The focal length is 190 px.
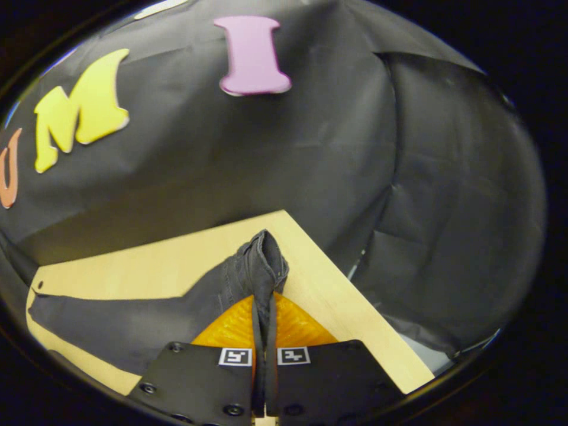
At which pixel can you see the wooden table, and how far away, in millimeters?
(320,296), 300 millimeters

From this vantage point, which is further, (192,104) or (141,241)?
(141,241)

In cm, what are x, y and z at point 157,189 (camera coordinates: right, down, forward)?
(-29.1, -6.4, 36.3)

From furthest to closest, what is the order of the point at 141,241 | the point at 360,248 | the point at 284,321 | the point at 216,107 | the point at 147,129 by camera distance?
the point at 360,248, the point at 141,241, the point at 216,107, the point at 147,129, the point at 284,321

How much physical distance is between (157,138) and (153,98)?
0.353ft

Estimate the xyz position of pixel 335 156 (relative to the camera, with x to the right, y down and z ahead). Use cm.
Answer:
(15.4, -18.6, 51.7)

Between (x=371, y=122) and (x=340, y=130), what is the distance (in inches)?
4.73

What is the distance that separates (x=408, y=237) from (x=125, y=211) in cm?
93.2

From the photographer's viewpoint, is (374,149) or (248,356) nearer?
(248,356)

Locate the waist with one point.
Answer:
(261, 260)

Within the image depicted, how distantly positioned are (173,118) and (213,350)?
1.381 ft

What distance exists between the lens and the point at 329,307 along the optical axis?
27.6 cm

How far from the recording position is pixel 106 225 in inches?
13.32

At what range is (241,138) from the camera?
15.63 inches

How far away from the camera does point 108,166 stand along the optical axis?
267 millimetres

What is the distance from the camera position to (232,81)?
0.31 meters

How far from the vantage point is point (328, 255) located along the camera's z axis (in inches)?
27.03

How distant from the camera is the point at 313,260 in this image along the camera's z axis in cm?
38.6

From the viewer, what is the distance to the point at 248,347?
70 mm
